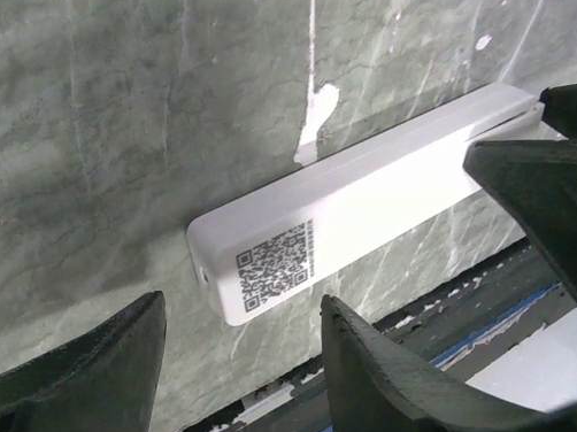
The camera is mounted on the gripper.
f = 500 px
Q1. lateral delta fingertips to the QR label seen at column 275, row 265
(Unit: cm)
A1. Right: 1.0 cm

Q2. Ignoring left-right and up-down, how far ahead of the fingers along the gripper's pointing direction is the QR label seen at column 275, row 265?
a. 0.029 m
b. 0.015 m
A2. b.

